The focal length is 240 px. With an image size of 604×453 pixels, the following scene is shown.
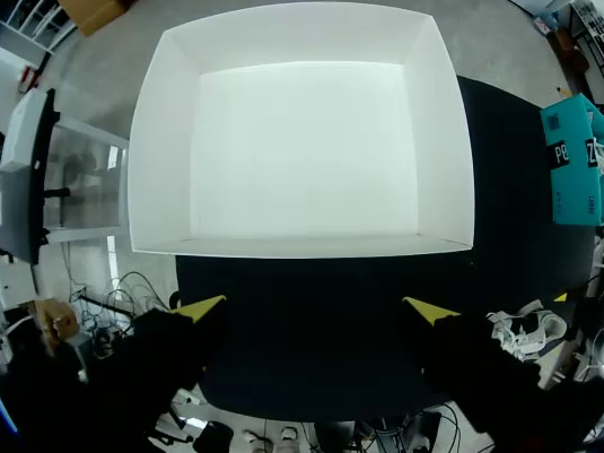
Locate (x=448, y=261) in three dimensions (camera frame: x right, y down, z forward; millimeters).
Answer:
(246, 61, 343)

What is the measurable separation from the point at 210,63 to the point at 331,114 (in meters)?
0.235

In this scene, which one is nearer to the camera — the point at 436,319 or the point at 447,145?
the point at 436,319

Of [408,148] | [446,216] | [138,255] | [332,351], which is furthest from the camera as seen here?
[138,255]

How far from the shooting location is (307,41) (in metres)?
0.287

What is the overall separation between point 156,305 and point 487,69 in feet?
8.437

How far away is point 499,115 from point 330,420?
725 mm

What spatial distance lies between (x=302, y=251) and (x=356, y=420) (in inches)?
16.74

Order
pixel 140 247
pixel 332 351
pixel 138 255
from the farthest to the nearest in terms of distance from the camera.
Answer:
pixel 138 255 → pixel 332 351 → pixel 140 247

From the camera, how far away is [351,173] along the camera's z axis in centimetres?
34.2

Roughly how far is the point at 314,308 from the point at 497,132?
482mm

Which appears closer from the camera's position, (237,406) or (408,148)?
(408,148)

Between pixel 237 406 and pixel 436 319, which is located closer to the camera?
pixel 436 319

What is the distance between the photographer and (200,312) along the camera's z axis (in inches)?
3.20

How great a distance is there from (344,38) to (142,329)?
407 mm

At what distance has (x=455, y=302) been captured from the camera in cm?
34.6

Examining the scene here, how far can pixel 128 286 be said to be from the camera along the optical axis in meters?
1.199

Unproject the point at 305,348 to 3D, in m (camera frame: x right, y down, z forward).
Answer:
(0.004, 0.206, 0.364)

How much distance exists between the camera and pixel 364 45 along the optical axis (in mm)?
290

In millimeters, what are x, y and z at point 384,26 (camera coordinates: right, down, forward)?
(117, -290, 239)

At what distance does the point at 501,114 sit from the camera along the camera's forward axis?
1.050 feet

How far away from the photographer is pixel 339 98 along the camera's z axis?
0.335m

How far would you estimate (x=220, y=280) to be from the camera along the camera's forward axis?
0.365 m
